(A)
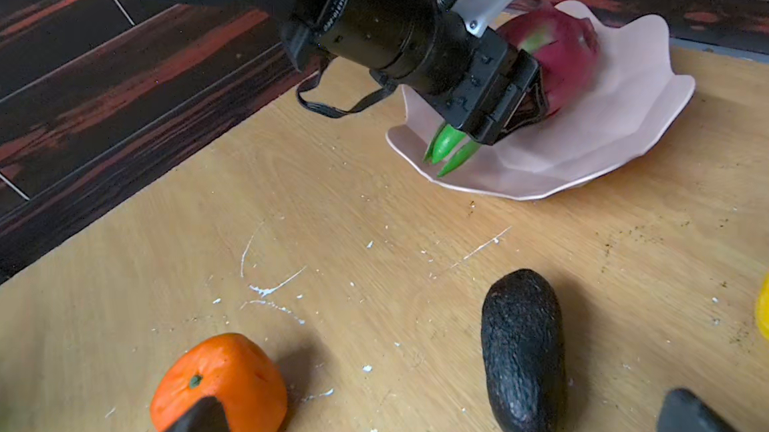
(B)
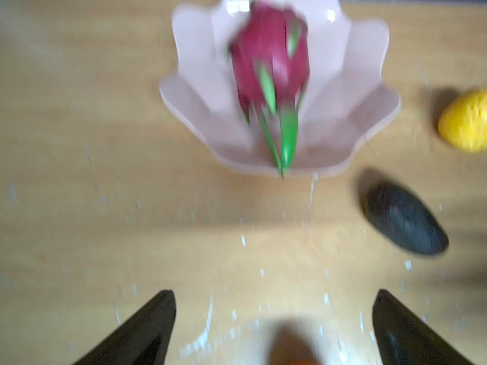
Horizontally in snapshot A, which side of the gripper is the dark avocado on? right
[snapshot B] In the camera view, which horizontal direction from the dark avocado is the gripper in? left
